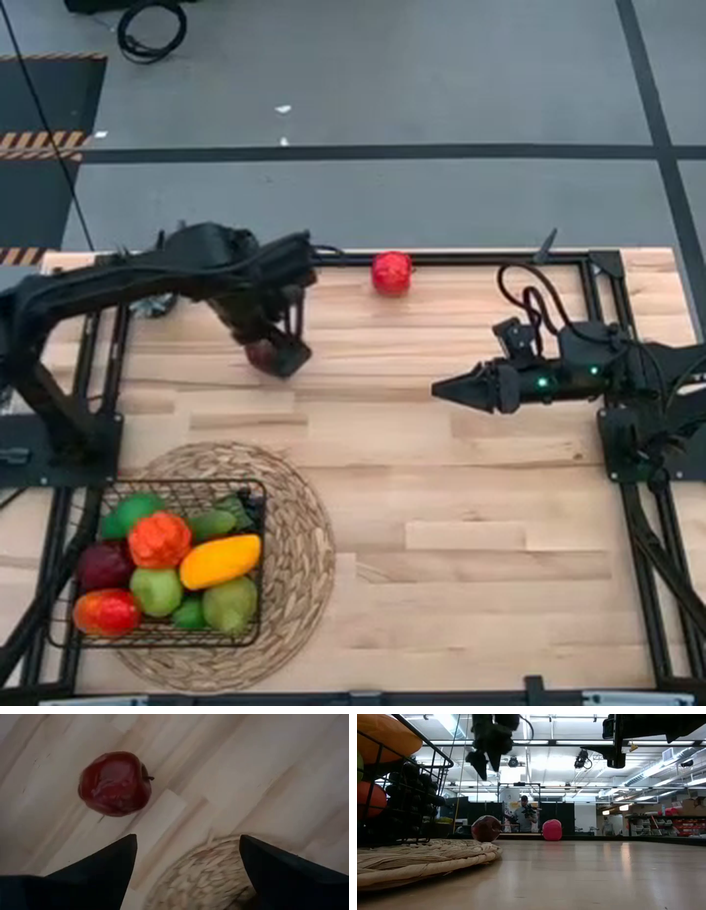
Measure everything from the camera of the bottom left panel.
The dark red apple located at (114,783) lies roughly 4.9 in from the fingertips.
